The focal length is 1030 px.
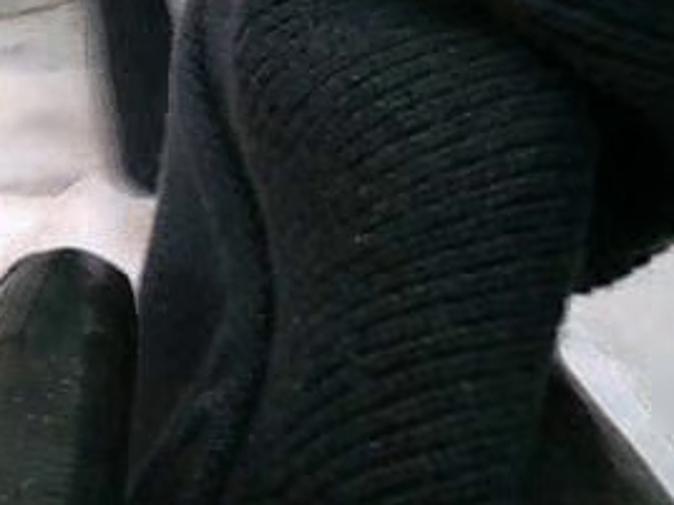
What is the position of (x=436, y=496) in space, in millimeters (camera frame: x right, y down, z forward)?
(5, 13, 57)

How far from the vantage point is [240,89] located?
65 millimetres

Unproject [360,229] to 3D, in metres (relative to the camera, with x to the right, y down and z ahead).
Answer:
(0.001, -0.001, 0.059)

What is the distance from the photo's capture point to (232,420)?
0.202 feet

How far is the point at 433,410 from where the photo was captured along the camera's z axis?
5.7 cm

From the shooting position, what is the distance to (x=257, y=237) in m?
0.066

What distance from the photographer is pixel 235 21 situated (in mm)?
67

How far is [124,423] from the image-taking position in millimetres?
65

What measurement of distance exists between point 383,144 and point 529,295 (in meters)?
0.012

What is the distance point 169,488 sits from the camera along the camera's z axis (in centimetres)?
6.1

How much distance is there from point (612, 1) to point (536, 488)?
29mm

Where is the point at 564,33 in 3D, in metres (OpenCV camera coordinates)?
(0.013, -0.013, 0.062)

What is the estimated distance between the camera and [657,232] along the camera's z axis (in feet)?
0.238

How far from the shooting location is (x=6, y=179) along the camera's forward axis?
2.885 feet

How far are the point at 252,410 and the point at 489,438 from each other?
0.014 metres

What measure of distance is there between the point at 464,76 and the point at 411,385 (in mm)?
18
